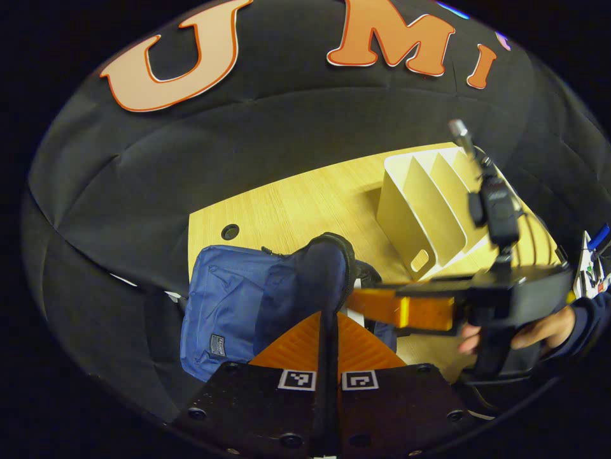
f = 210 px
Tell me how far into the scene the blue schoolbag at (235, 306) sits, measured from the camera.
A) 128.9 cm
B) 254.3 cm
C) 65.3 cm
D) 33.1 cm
D) 33.1 cm
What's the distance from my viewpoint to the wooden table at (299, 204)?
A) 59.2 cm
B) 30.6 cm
A) 59.2 cm
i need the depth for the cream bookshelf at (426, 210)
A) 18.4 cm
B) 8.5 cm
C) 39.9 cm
C) 39.9 cm
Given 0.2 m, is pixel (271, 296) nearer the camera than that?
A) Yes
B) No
B) No
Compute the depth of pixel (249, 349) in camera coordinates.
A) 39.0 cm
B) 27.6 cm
B) 27.6 cm
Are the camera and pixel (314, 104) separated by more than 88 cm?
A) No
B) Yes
A) No
